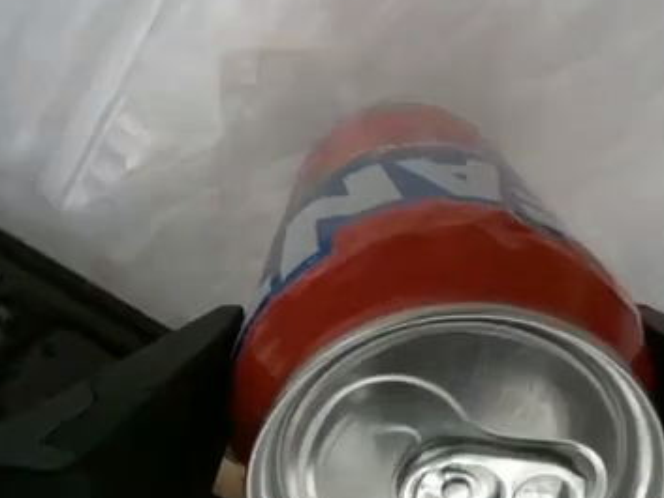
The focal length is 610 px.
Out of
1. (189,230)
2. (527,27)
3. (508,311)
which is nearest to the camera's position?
(508,311)

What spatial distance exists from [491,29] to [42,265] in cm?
15.6

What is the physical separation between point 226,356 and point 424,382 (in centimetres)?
3.5

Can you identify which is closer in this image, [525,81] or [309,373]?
[309,373]

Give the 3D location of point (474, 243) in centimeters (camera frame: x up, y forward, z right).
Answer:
(0.1, 7.5, 1.8)

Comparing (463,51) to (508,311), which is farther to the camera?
(463,51)

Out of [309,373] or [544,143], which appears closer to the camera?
[309,373]

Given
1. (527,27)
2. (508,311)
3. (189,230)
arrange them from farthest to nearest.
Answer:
(189,230) → (527,27) → (508,311)

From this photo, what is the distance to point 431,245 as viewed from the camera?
7.6 centimetres

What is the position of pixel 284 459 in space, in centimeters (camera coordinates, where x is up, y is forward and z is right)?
(-2.6, 7.7, -0.6)

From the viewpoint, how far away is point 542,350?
0.072 meters

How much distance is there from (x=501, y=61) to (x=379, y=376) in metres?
0.129

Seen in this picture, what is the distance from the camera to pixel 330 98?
0.180m

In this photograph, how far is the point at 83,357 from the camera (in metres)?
0.182

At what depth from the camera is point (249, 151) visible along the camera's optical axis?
0.188 metres

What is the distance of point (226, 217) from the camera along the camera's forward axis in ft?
0.644

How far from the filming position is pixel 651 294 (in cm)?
20.1

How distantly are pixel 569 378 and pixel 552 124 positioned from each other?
125 mm

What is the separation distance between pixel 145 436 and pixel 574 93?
0.510 ft

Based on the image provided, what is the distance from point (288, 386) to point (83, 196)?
146 mm

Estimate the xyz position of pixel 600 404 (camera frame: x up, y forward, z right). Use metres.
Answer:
(-0.019, 0.074, 0.033)

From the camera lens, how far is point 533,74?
0.174 metres

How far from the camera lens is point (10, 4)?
0.174 meters
